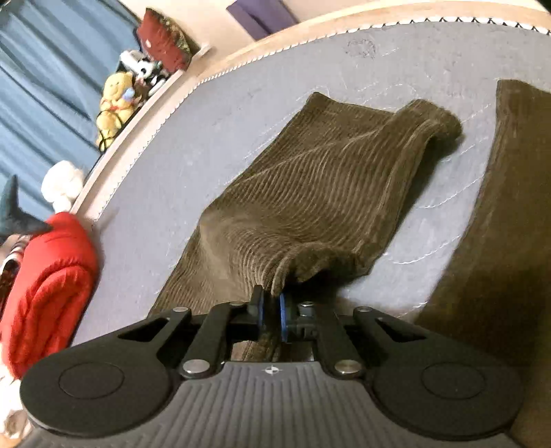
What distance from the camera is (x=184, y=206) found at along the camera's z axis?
1.580ft

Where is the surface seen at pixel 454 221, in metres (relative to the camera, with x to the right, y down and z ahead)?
(0.149, -0.008, 0.175)

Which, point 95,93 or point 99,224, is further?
point 95,93

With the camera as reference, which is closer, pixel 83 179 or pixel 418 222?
pixel 418 222

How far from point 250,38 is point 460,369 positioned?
149.9cm

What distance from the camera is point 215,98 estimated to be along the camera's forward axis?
2.529ft

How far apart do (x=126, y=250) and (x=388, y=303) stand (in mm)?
626

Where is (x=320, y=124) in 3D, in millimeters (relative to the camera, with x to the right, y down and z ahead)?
(56, -129, 290)

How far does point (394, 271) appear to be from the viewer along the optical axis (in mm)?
192

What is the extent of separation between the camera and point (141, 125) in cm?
104.4

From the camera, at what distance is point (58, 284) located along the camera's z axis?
52.2cm

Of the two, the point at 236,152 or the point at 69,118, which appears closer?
the point at 236,152

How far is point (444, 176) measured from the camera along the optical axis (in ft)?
0.647

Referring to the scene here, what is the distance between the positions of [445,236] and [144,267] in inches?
19.92

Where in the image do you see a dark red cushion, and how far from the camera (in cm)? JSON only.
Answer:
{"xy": [161, 37], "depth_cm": 88.3}

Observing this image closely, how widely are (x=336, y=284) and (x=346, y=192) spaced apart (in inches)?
2.83

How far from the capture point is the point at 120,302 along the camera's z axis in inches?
18.98

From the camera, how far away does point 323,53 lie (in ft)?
1.566
